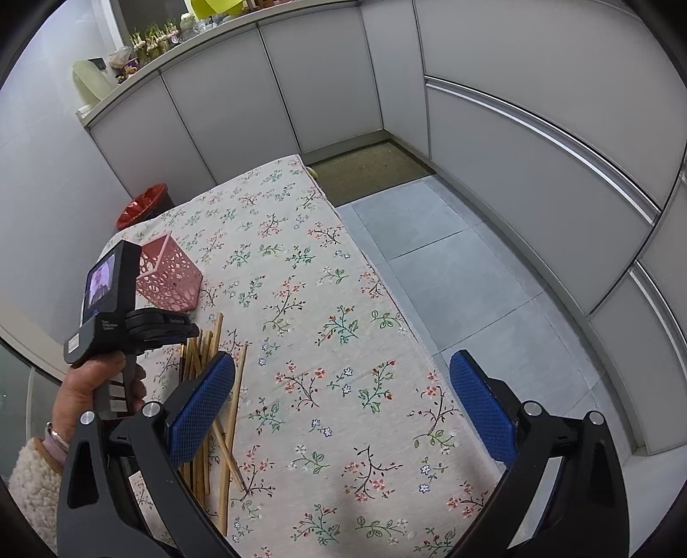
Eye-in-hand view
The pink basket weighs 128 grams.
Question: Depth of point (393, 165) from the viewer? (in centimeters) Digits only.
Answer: 100.5

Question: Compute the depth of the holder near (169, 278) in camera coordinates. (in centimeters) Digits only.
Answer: 30.1

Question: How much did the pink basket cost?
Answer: Can't tell from the photo.

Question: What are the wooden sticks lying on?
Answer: They are lying on a table covered with a pale cloth patterned with flowers and leaves.

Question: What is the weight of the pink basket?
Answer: 128 grams.

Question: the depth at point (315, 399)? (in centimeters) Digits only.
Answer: 24.0

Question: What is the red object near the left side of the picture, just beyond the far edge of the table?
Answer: A red container.

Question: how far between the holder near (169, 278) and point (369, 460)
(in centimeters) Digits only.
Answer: 32.1

